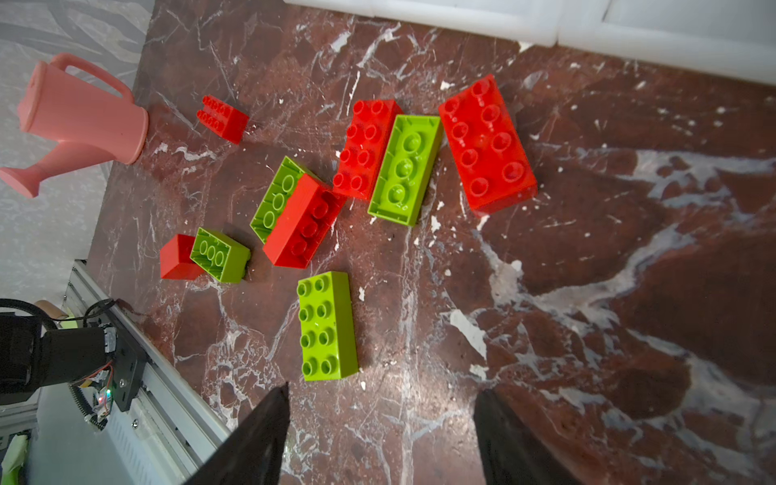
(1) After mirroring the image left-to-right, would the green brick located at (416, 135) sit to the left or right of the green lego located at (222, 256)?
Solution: left
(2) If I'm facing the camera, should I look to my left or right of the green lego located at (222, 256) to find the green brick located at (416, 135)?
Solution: left
